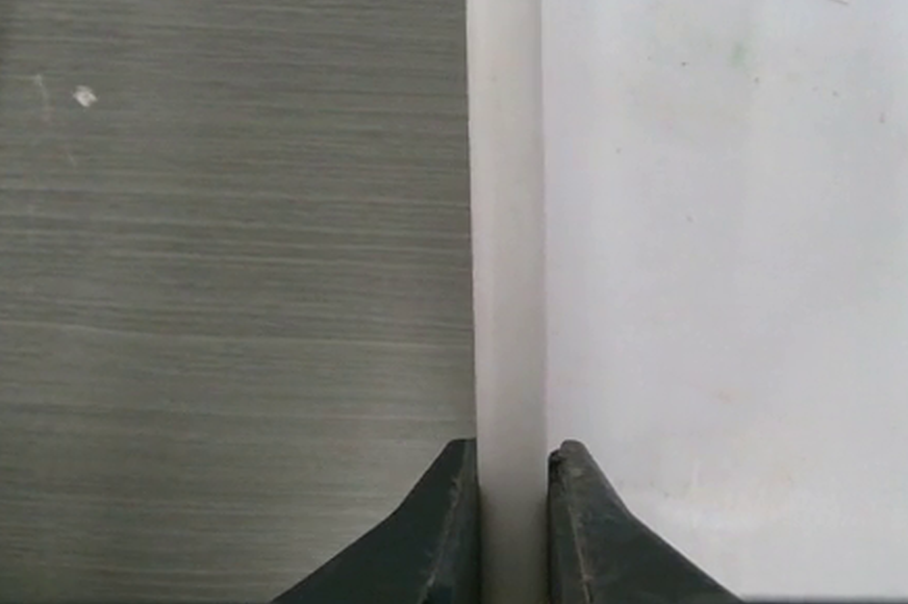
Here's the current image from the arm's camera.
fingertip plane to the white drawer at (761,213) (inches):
3.3
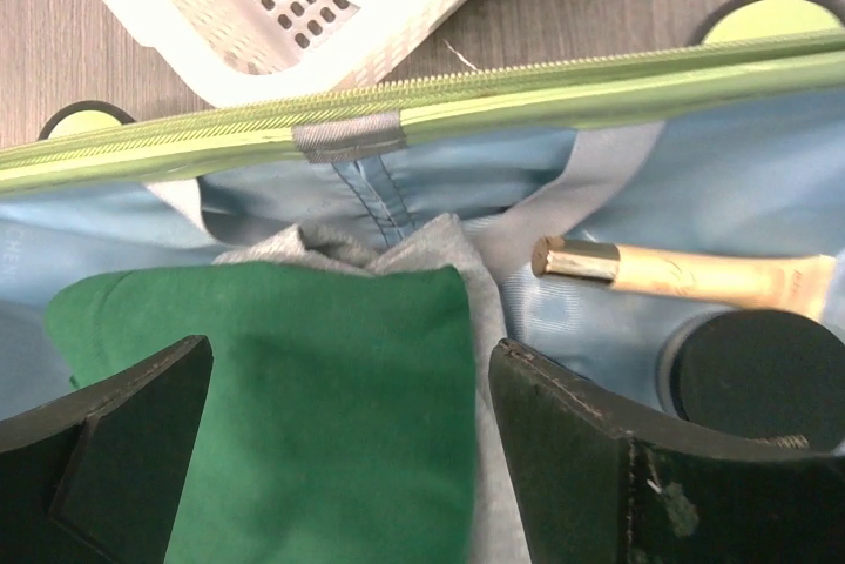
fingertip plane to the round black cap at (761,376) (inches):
0.6
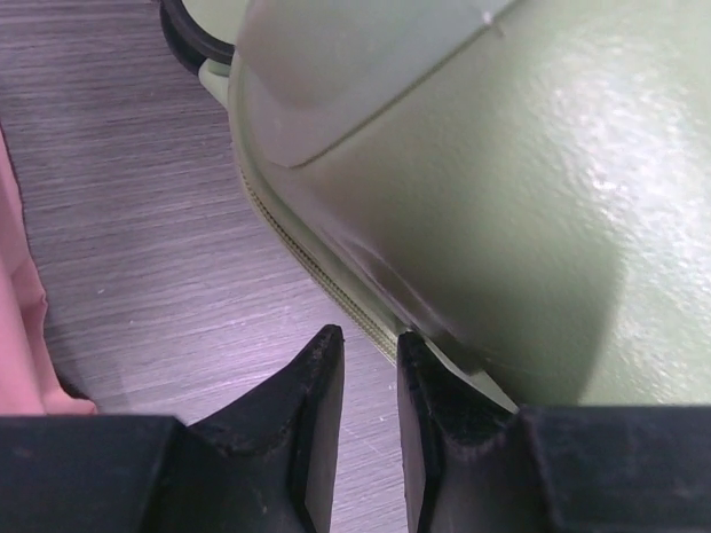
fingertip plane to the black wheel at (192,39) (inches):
5.3
